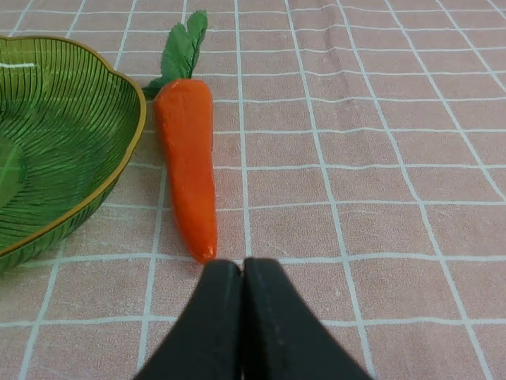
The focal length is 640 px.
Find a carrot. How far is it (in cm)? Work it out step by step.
Location: (181, 95)
Opposite edges: (158, 140), (212, 136)
Span in the image = √((212 − 158)² + (140 − 136)²) = 54 px
Actual span ≈ 3.1 cm
Distance = focal length × actual span ÷ span in the image = 640 × 3.1 ÷ 54 = 36.7 cm
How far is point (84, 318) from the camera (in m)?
0.28
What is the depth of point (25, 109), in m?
0.43
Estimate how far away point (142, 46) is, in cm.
51.7
